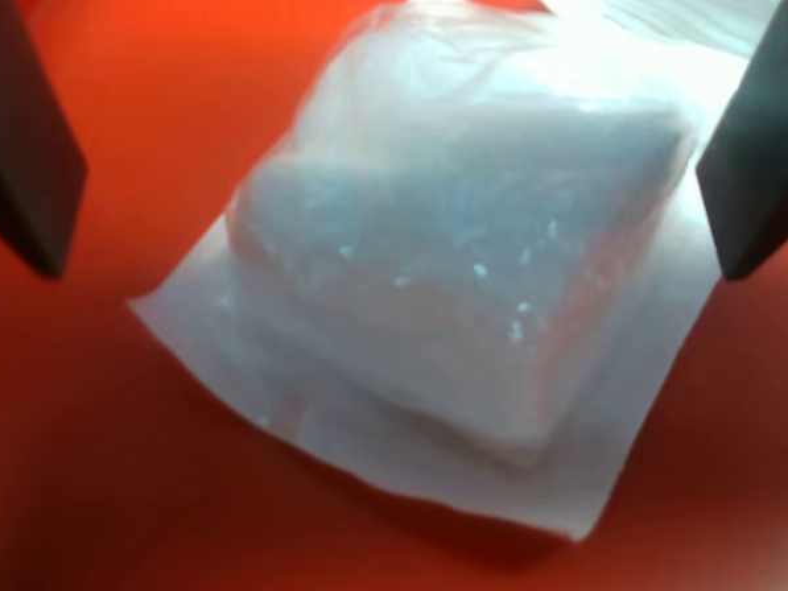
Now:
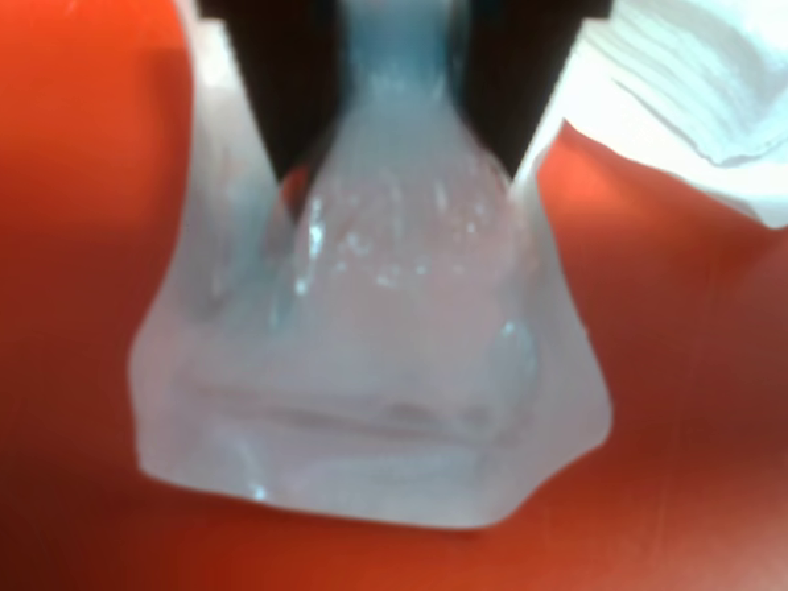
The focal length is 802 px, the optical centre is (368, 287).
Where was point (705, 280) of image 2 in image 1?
out of view
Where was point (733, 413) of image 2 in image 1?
out of view
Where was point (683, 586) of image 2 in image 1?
out of view
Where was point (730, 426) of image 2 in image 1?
out of view
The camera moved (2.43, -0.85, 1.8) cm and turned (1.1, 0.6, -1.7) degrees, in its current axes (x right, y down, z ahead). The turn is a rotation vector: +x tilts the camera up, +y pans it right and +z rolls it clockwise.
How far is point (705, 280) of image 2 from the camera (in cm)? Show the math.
Same point in image 1: out of view, so can't triangulate
Depth by eye ≈ 10.6 cm
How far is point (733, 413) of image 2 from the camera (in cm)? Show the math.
Same point in image 1: out of view, so can't triangulate
Depth by eye ≈ 9.5 cm
